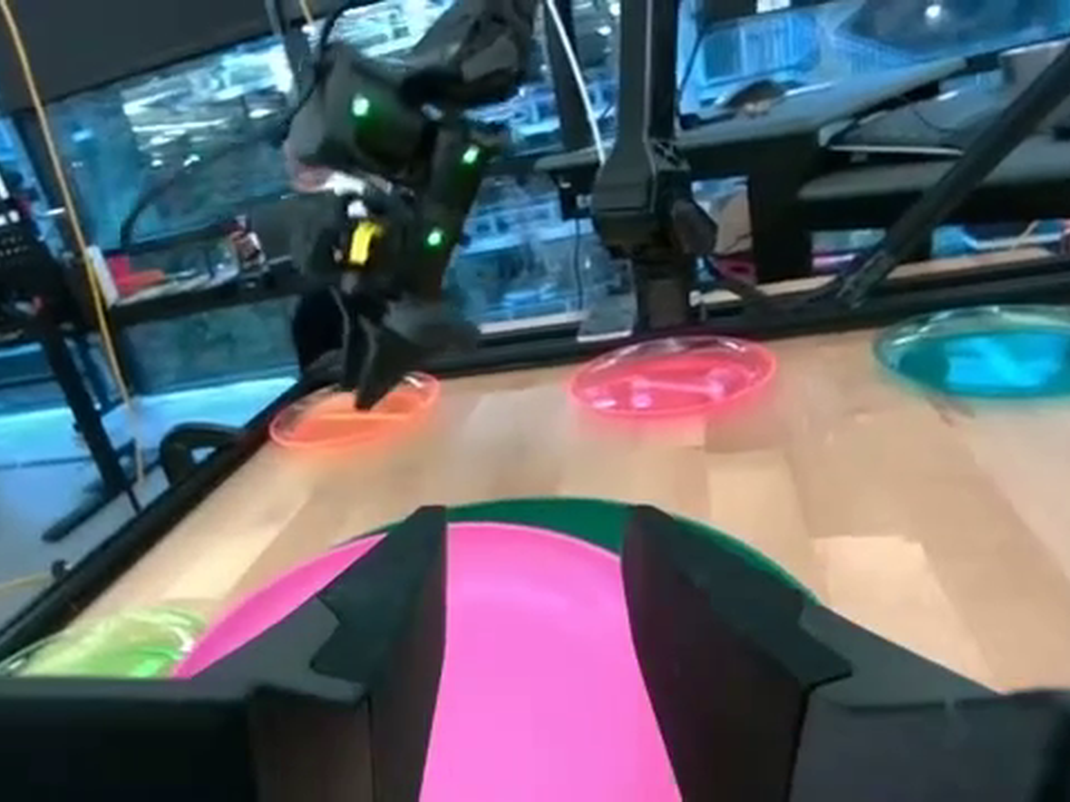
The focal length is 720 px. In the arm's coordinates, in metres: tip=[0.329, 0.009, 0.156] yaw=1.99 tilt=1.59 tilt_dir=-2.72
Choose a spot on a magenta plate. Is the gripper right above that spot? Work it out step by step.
Magenta plate: at (524, 667)
Going straight down, the gripper lands: below the picture
Error right in the picture ≈ -0.013 m
Error up in the picture ≈ 0.133 m
Picture right, in the arm's axes = (cos(yaw), sin(yaw)) = (cos(1.99), sin(1.99)) = (-0.407, 0.913)
Picture up, in the arm's axes = (-sin(yaw), cos(yaw)) = (-0.913, -0.407)
Move = error right * picture right + error up * picture up = -0.013 * (-0.407, 0.913) + 0.133 * (-0.913, -0.407) = (-0.116, -0.066) m
Target = tip + move = (0.329, 0.009) + (-0.116, -0.066) = (0.213, -0.057) m
Distance to move = sqrt((-0.116)^2 + (-0.066)^2) = 0.133 m
Lined up (within 0.02 m)? 0.133 >= 0.02, so no
